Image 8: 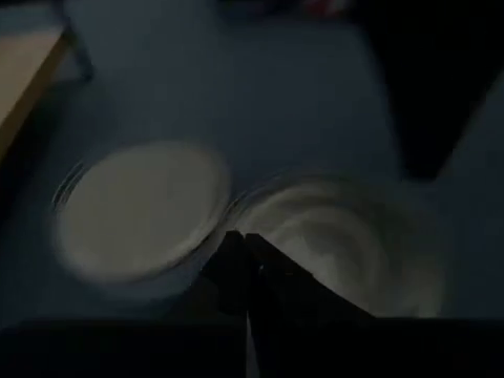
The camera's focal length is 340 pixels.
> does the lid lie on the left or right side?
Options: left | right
left
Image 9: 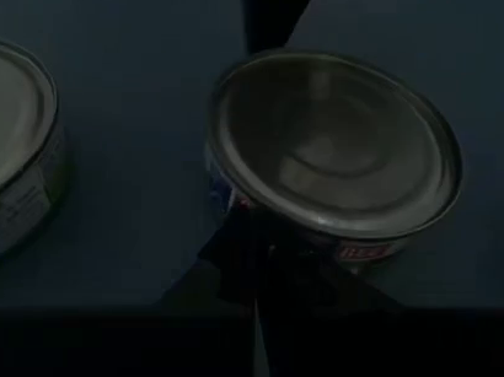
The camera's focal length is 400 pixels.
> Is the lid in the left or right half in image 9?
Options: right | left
right
